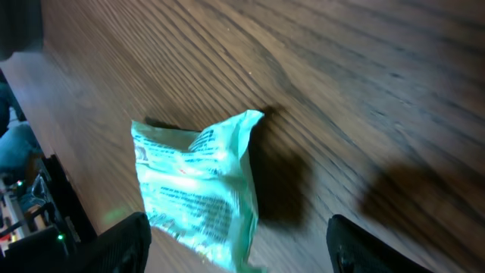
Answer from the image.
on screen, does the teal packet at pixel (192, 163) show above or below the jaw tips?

above

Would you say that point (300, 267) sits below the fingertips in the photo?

yes

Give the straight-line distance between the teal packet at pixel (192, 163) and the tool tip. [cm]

4.6 cm

